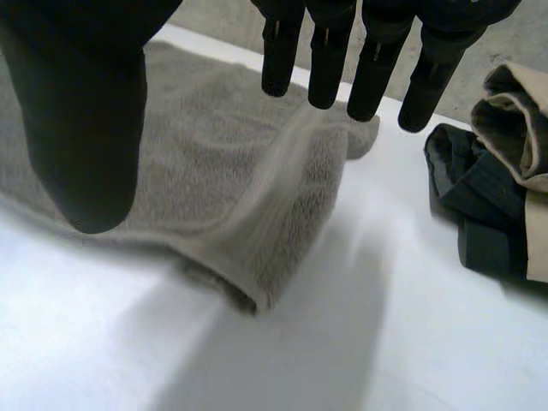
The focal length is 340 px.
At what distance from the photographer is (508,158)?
0.240 meters

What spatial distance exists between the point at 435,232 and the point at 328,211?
0.088m

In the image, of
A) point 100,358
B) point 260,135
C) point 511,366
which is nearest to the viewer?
point 100,358

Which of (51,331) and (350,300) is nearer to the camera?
(51,331)

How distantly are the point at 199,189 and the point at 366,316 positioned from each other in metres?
0.135

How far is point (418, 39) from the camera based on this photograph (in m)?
0.548

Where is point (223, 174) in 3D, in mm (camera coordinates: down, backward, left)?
(-22, -258, 36)

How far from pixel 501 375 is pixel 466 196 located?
12.6 centimetres

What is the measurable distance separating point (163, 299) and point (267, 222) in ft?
0.268

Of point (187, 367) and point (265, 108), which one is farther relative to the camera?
point (265, 108)

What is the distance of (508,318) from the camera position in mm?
200

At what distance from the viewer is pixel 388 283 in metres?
0.202

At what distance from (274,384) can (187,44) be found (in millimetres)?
585

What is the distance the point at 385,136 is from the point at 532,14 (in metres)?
0.308

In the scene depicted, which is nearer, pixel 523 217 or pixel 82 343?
pixel 82 343

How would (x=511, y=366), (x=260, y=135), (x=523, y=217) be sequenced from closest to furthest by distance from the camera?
(x=511, y=366) → (x=523, y=217) → (x=260, y=135)

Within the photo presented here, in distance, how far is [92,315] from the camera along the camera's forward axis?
5.80 inches

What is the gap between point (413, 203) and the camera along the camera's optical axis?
290 millimetres

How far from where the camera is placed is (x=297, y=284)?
0.609 ft

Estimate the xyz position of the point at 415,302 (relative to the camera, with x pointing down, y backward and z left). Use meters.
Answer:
(0.058, -0.194, -0.084)

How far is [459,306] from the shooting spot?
7.82 inches

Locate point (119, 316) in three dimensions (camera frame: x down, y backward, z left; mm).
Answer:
(51, -149, 67)

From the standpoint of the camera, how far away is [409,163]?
14.17 inches
